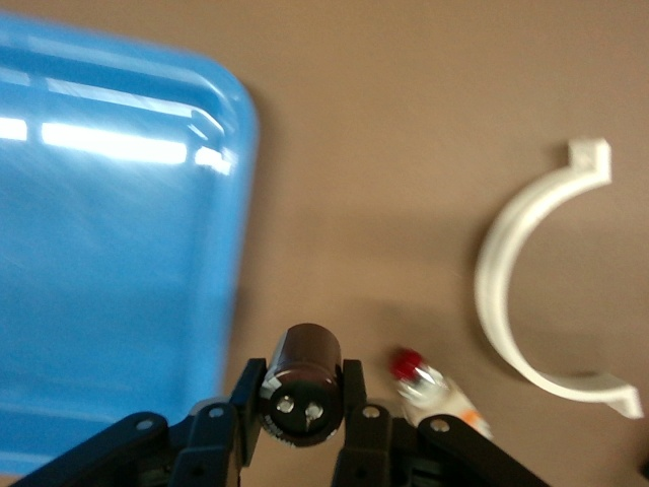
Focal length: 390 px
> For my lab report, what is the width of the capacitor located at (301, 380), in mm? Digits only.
28
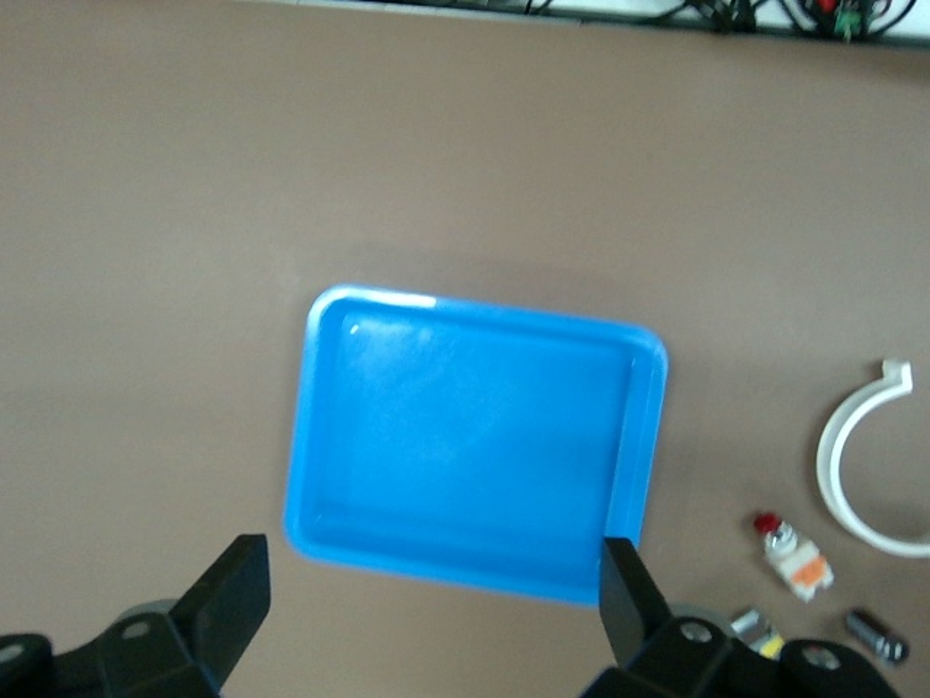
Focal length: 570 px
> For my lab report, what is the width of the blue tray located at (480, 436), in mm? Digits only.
336
